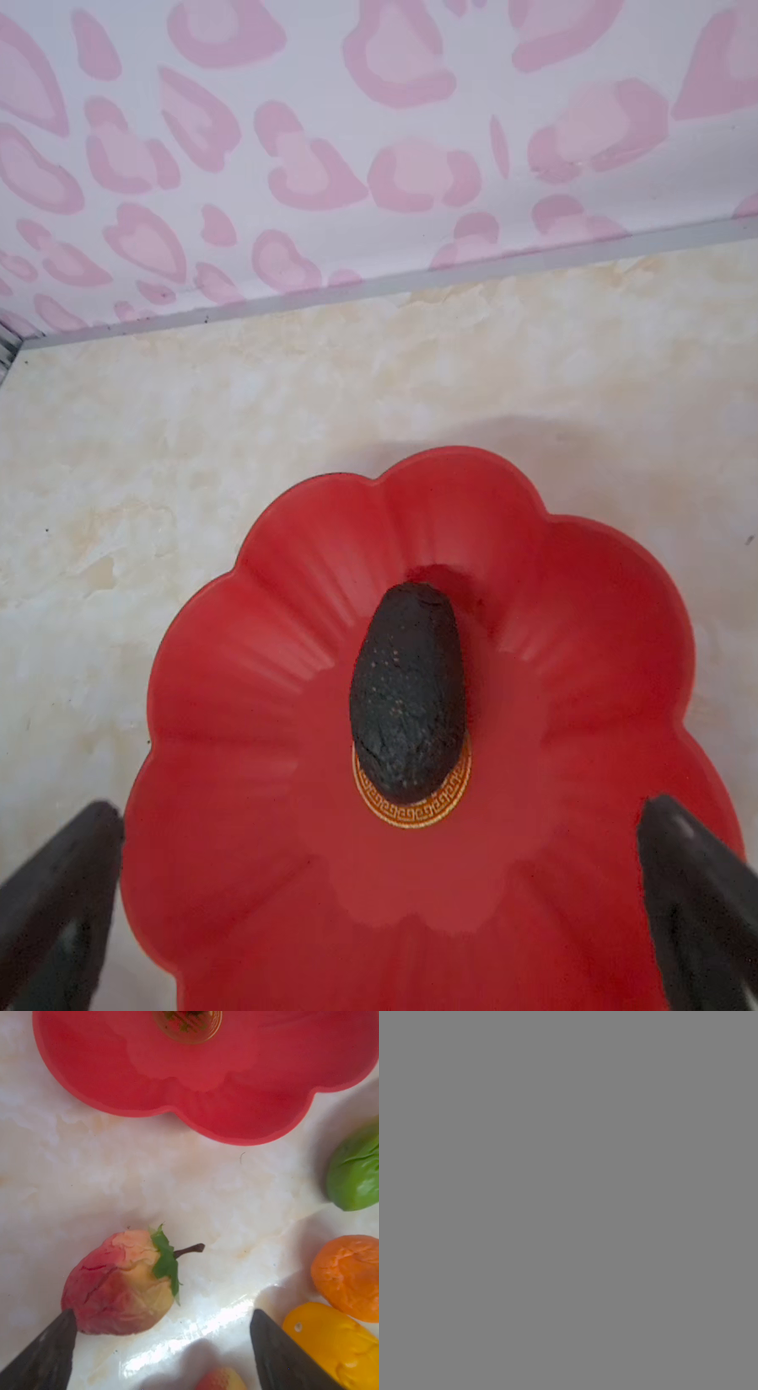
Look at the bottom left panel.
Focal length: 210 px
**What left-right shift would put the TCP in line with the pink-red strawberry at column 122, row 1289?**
18 mm to the left.

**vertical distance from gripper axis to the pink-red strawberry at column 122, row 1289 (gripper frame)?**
5 mm up.

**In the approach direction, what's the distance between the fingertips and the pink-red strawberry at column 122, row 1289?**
13 mm.

